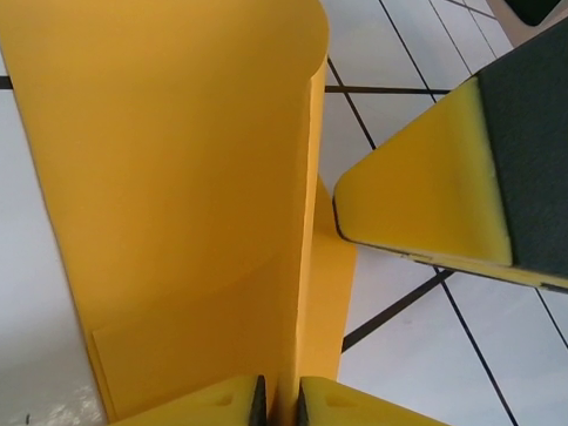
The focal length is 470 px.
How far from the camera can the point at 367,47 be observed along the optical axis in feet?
0.878

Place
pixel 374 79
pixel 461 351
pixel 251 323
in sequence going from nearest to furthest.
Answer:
pixel 251 323 < pixel 461 351 < pixel 374 79

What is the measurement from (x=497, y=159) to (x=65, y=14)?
12.2cm

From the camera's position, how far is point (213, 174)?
0.144 meters

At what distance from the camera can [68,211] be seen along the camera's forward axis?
0.110 meters

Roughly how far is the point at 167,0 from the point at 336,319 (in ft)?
0.410

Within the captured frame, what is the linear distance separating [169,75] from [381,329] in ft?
0.377

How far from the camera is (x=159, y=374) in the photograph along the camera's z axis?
0.351 ft

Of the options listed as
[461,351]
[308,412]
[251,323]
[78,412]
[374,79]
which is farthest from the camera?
[374,79]

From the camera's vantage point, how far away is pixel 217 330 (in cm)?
12.1

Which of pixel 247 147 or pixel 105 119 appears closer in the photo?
pixel 105 119

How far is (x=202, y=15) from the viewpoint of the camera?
0.174 m

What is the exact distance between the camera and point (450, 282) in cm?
21.6

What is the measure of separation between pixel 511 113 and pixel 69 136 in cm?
10.2

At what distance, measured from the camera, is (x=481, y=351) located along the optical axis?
208mm

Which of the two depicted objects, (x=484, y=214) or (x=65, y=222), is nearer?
(x=484, y=214)

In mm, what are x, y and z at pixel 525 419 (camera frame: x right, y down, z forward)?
(110, 94, 208)

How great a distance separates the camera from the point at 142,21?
15.2 cm

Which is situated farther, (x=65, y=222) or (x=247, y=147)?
(x=247, y=147)

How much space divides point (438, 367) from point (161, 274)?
0.121 m

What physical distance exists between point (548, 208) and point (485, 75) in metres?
0.026

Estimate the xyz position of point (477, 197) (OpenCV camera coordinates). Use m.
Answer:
(0.035, -0.003, 0.084)

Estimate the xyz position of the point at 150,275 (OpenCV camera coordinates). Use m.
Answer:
(-0.034, 0.016, 0.117)
